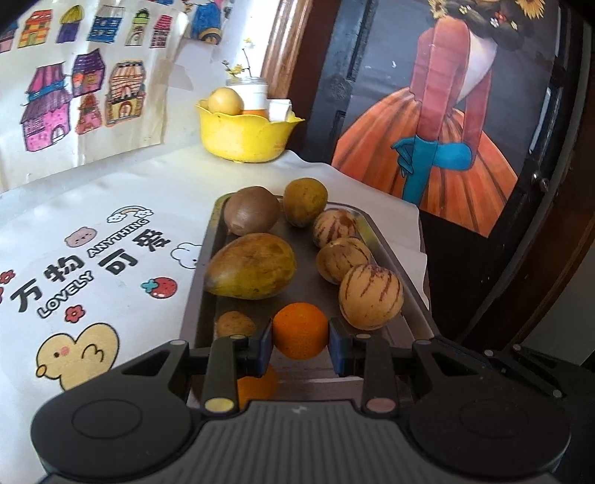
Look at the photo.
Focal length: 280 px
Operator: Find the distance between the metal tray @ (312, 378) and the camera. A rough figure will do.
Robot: 0.17 m.
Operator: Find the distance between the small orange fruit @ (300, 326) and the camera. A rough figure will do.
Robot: 0.13 m.
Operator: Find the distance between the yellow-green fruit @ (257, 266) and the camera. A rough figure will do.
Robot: 0.19 m.
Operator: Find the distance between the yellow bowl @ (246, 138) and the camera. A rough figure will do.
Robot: 0.43 m.
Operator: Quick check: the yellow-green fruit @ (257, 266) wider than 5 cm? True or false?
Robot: True.
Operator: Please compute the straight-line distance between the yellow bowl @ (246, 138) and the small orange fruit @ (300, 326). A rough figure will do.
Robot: approx 0.39 m
